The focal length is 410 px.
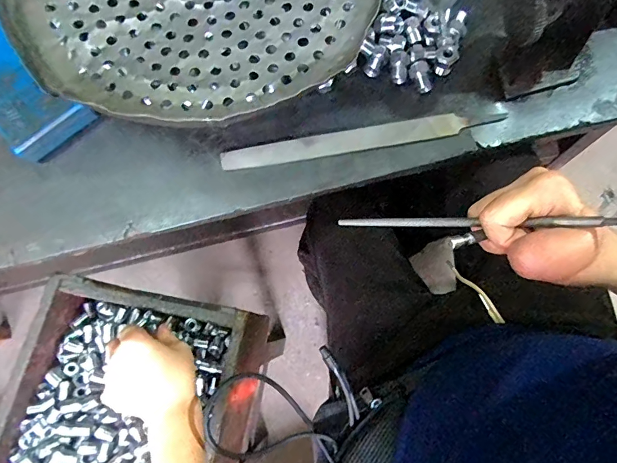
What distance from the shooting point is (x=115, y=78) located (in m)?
0.413

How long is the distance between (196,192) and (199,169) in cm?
2.5

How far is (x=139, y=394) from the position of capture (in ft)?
1.332

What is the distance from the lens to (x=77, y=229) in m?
0.452

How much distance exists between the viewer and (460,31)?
0.427 meters

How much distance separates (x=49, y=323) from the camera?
0.506 meters

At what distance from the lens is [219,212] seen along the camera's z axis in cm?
43.7

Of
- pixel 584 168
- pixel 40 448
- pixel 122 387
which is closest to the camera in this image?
pixel 122 387

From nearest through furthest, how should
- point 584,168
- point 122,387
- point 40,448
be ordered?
point 122,387
point 40,448
point 584,168

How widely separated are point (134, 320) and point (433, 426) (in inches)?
13.98

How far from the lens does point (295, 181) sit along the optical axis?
0.438 metres

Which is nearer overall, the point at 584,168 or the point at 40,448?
the point at 40,448

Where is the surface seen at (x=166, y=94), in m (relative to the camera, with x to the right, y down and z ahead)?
(-0.135, -0.131, 0.406)

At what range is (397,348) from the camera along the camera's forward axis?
1.604 ft

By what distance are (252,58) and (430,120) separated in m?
0.193

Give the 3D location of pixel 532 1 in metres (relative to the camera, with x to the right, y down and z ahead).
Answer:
(0.183, -0.188, 0.324)

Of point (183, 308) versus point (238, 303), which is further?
point (238, 303)

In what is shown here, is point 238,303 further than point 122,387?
Yes

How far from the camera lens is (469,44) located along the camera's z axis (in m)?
0.431

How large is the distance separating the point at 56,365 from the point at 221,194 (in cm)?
29.2

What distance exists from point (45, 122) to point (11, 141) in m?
0.038

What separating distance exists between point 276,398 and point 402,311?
0.542m

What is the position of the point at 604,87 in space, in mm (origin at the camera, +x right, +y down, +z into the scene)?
(323, -158, 428)
